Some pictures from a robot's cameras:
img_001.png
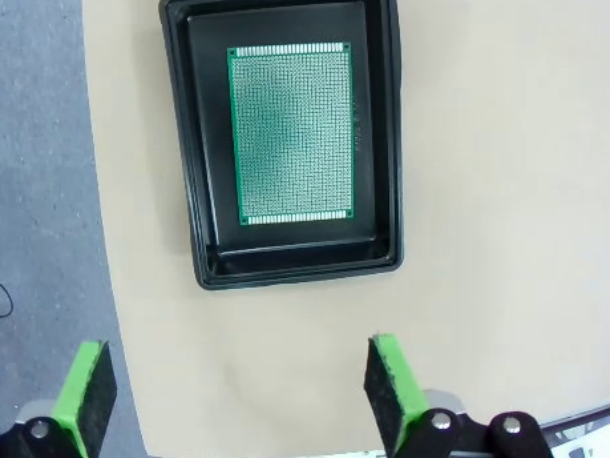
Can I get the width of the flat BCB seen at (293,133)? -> About 0.080m.
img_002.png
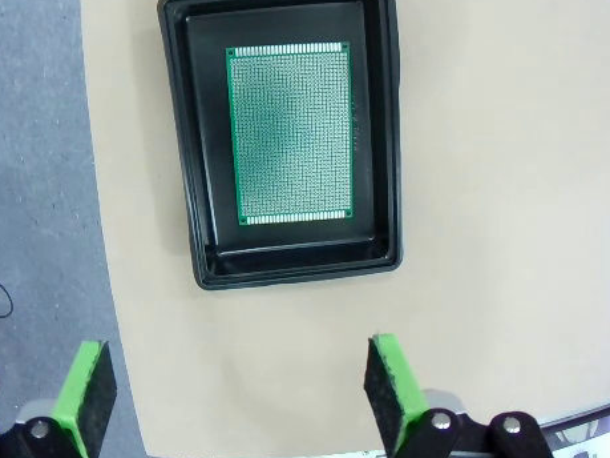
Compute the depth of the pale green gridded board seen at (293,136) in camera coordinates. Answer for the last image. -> About 0.311m.
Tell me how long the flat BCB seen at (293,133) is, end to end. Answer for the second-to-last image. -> About 0.119m.
